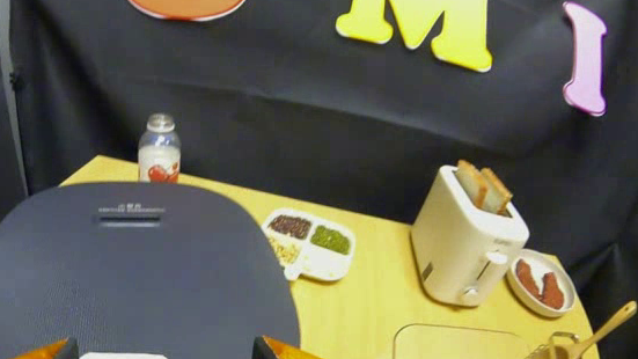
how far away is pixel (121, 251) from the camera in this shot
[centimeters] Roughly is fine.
20 centimeters.

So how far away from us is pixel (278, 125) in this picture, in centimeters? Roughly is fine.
73 centimeters.

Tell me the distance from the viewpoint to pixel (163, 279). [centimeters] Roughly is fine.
20 centimeters.

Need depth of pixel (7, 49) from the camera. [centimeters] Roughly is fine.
56 centimeters.

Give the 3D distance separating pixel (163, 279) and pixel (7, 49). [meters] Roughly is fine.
0.79 meters.

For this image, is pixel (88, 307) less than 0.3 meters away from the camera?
Yep.

